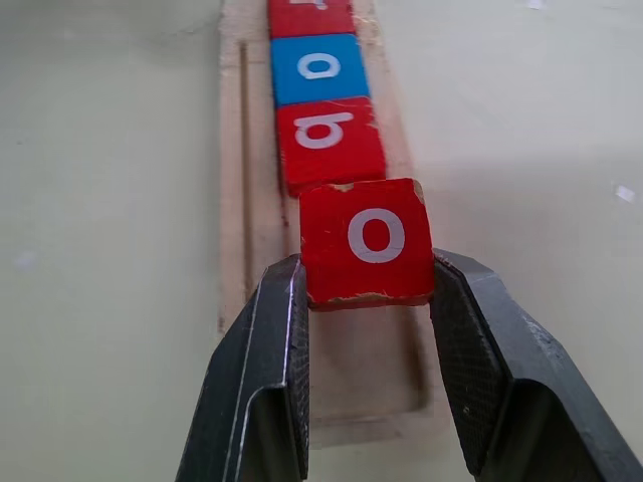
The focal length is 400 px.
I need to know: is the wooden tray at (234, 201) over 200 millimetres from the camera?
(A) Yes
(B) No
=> (B) No
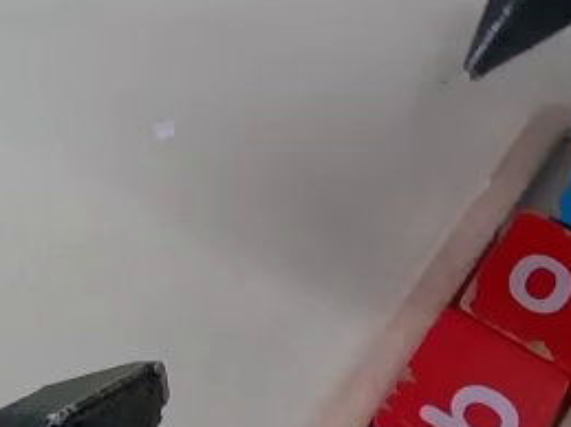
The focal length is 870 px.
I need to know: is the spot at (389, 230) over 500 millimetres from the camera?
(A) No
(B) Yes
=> (A) No
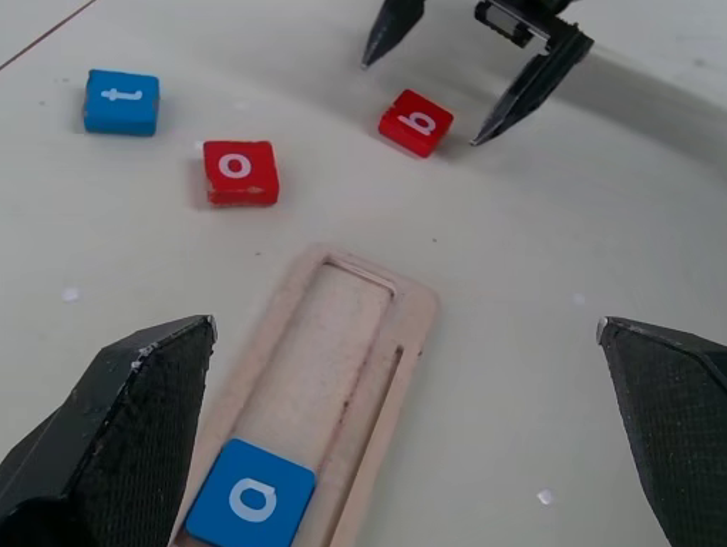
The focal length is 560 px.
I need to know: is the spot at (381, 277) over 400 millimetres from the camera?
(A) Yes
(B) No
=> (B) No
